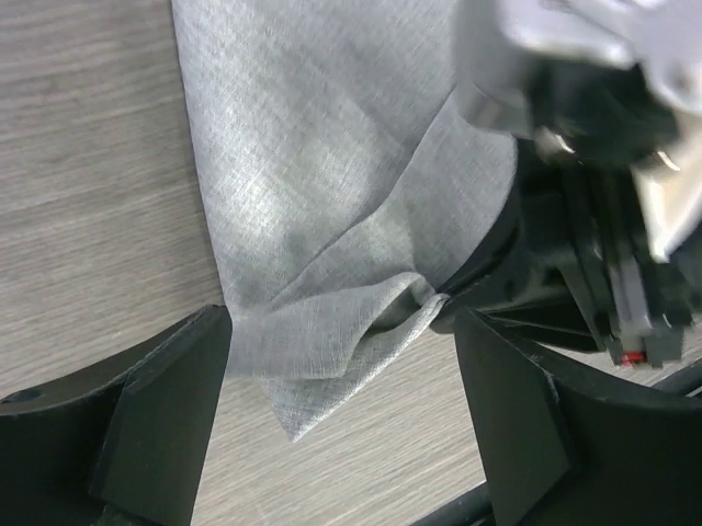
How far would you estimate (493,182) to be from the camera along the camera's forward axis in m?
0.229

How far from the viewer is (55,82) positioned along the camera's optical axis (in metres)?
0.167

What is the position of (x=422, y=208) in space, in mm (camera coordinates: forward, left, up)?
(224, -37, 29)

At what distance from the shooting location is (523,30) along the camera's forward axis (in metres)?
0.068

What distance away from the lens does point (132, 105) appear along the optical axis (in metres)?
0.177

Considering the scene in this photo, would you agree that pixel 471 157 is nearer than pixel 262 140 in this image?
No

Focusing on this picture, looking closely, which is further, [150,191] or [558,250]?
[150,191]

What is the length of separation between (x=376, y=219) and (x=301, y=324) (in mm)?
67

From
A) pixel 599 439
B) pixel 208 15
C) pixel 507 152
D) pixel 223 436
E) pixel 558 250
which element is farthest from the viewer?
pixel 507 152

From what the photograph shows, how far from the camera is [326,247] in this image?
214mm

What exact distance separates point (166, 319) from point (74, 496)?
0.134 m

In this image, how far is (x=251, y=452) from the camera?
0.216 m

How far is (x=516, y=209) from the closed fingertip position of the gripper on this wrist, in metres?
0.073

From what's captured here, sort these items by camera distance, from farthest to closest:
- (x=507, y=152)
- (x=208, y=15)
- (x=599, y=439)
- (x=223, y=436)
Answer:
(x=507, y=152) → (x=223, y=436) → (x=208, y=15) → (x=599, y=439)

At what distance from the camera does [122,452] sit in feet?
0.255

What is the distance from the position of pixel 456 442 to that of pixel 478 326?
0.164 metres

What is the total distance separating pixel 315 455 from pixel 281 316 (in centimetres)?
8.4

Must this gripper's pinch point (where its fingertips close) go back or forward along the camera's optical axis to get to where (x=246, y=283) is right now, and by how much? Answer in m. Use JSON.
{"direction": "forward", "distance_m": 0.053}

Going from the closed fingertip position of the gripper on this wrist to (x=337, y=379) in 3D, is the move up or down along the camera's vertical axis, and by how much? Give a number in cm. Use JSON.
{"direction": "down", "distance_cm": 3.2}

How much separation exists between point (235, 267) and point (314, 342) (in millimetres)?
53

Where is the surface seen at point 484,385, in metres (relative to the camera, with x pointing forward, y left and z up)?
(0.119, -0.037, -0.033)

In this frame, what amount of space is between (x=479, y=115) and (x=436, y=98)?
0.151 m

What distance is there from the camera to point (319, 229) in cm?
21.2

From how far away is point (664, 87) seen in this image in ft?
0.229

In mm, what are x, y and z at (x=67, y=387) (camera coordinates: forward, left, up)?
(78, 52, -22)

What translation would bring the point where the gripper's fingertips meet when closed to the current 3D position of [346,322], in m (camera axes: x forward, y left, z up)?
(0.038, -0.001, -0.007)

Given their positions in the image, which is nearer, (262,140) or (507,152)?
(262,140)
